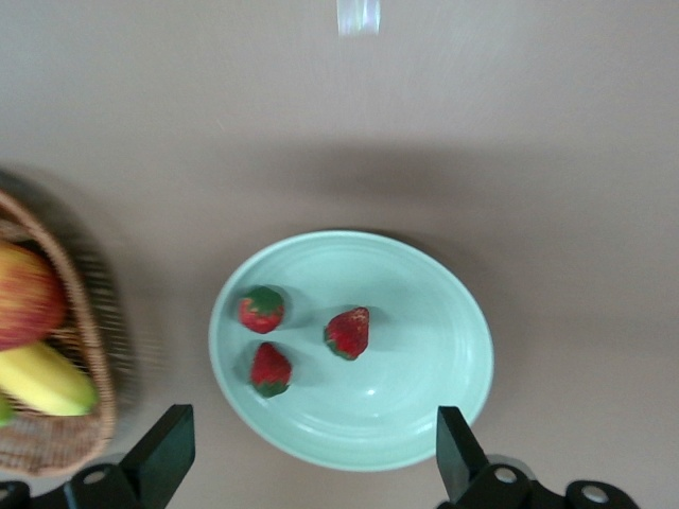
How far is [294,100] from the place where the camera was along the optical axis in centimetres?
25.2

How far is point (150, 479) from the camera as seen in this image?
11.6 cm

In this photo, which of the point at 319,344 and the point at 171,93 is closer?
the point at 171,93

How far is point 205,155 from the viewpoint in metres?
0.273

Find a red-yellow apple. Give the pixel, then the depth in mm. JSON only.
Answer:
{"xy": [21, 308], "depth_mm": 269}

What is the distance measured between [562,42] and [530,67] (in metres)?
0.019

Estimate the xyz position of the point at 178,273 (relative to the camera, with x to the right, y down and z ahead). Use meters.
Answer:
(-0.124, 0.011, 0.311)

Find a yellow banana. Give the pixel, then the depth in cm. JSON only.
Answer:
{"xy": [42, 380], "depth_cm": 30.7}

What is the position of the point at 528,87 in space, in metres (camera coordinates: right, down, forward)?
(0.105, -0.097, 0.231)

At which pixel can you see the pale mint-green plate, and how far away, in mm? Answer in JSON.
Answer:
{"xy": [435, 350], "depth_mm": 298}

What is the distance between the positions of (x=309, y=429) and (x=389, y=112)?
0.818 feet

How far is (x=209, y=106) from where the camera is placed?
261 millimetres

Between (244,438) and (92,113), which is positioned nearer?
(92,113)

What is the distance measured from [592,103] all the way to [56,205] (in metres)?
0.364

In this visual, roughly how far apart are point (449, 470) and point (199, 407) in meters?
0.286

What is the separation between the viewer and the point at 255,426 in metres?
0.320

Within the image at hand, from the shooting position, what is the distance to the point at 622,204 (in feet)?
0.811

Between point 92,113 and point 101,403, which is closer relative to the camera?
point 92,113

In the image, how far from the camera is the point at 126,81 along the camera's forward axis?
10.32 inches

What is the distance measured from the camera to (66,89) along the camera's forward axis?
0.270 meters
